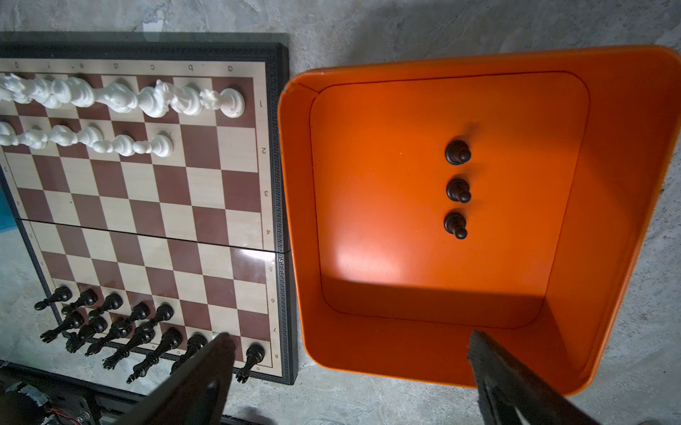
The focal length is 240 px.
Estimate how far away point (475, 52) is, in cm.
15.4
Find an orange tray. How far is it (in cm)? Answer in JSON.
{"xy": [566, 121], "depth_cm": 15.4}
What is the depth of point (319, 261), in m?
0.211
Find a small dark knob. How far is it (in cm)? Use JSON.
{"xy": [455, 222], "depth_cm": 17.4}
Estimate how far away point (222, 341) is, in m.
0.083
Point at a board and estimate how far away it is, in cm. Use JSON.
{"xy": [154, 229], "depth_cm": 21.6}
